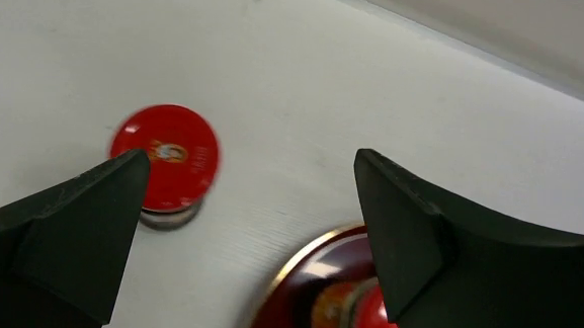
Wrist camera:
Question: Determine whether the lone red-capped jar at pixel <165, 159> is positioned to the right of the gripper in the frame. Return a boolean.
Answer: False

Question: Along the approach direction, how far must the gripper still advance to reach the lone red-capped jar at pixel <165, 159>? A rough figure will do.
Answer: 2 inches.

